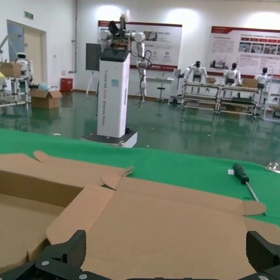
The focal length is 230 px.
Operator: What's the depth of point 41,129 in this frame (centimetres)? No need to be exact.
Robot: ~371cm.
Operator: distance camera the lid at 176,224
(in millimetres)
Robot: ~352mm.
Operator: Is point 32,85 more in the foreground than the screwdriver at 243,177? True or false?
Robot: False.
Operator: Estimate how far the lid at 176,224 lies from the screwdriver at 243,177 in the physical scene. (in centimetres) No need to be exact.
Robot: ~36cm.
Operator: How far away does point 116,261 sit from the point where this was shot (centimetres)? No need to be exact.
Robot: ~28cm.
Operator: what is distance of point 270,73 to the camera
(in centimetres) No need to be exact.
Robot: ~617cm.
